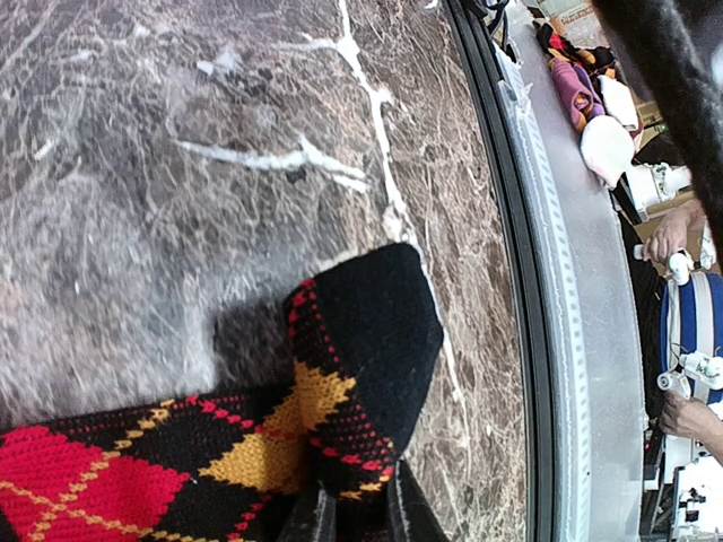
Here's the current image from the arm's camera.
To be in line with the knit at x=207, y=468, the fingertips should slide 35 millimetres to the left.
